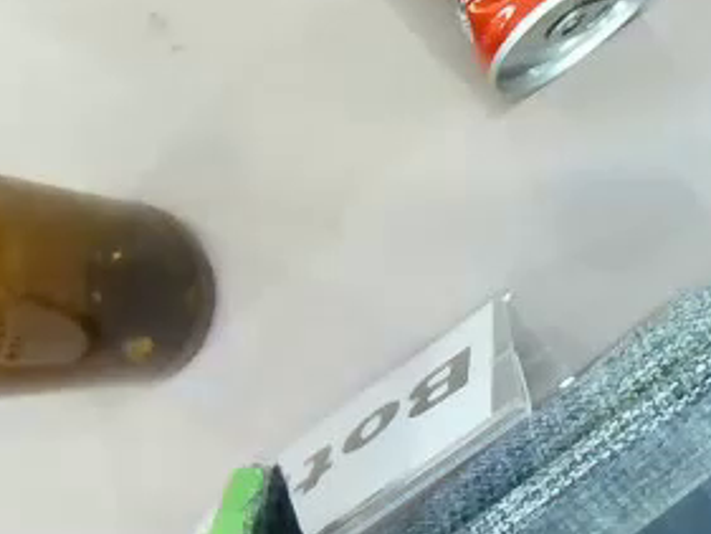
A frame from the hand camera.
depth at pixel 132,451 (cm): 28
pixel 517,236 camera depth (cm): 25
viewer distance to pixel 269,178 (cm): 27
pixel 484,191 depth (cm): 25
